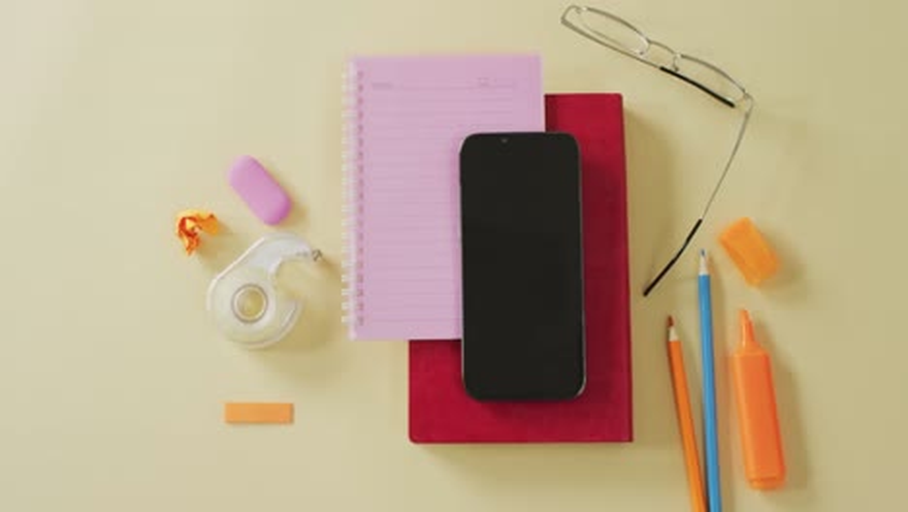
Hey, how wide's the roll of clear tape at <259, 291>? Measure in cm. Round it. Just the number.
7
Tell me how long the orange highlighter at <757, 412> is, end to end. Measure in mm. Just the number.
107
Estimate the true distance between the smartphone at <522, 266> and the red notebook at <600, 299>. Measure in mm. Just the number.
54
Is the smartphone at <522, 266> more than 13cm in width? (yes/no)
No.
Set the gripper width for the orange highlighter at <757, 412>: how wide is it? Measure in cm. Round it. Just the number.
2
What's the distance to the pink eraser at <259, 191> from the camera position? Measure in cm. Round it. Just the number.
71
